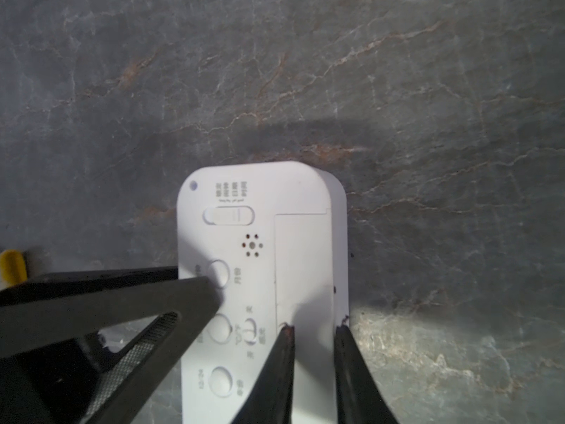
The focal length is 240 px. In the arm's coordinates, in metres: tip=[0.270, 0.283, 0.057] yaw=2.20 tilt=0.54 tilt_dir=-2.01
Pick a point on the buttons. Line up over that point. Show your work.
Buttons: pixel (219, 273)
Going straight down, the gripper lands at: (313, 341)
Gap right in the picture ≈ -0.043 m
Gap up in the picture ≈ 0.023 m
Picture right, in the arm's axes = (cos(yaw), sin(yaw)) = (cos(2.20), sin(2.20)) = (-0.589, 0.808)
Picture up, in the arm's axes = (-sin(yaw), cos(yaw)) = (-0.808, -0.589)
Move = gap right × picture right + gap up × picture up = -0.043 × (-0.589, 0.808) + 0.023 × (-0.808, -0.589) = (0.007, -0.048) m
New position = tip + move = (0.270, 0.283) + (0.007, -0.048) = (0.277, 0.235) m
Length of the move = √(0.007² + (-0.048)²) = 0.049 m
Lined up before the move (within 0.02 m)? 0.049 ≥ 0.02, so no
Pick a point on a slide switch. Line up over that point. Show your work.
Slide switch: pixel (229, 216)
Going straight down, the gripper lands at: (313, 341)
Gap right in the picture ≈ -0.037 m
Gap up in the picture ≈ 0.046 m
Picture right, in the arm's axes = (cos(yaw), sin(yaw)) = (cos(2.20), sin(2.20)) = (-0.589, 0.808)
Picture up, in the arm's axes = (-sin(yaw), cos(yaw)) = (-0.808, -0.589)
Move = gap right × picture right + gap up × picture up = -0.037 × (-0.589, 0.808) + 0.046 × (-0.808, -0.589) = (-0.015, -0.057) m
New position = tip + move = (0.270, 0.283) + (-0.015, -0.057) = (0.255, 0.226) m
Length of the move = √((-0.015)² + (-0.057)²) = 0.059 m
Lined up before the move (within 0.02 m)? 0.059 ≥ 0.02, so no
